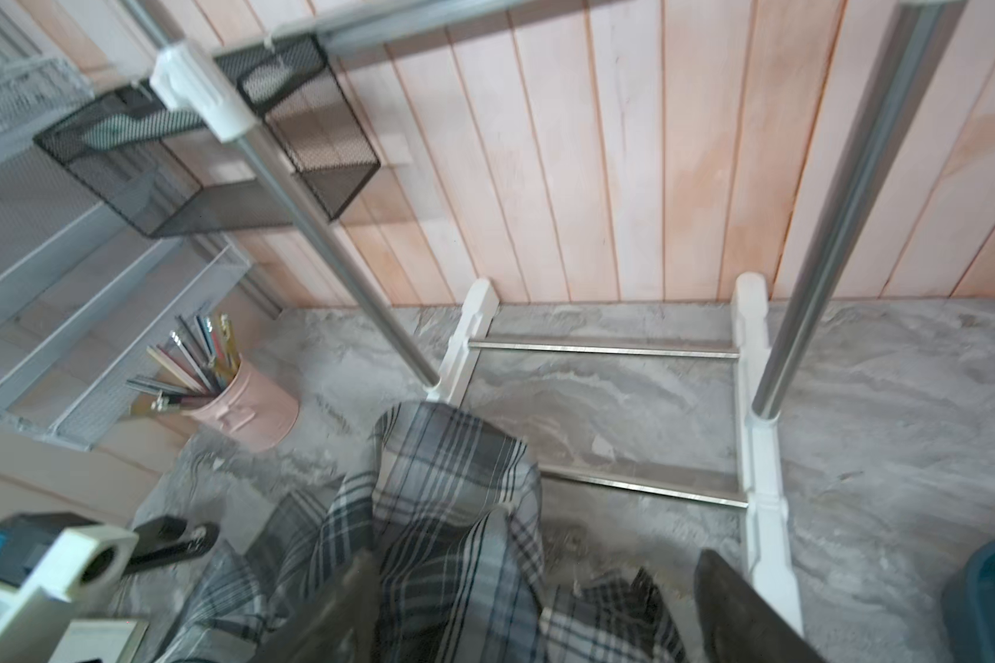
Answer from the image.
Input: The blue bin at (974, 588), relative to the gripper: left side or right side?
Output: Right.
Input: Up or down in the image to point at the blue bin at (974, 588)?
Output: Down.
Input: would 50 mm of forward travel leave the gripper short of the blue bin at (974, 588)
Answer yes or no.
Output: Yes.
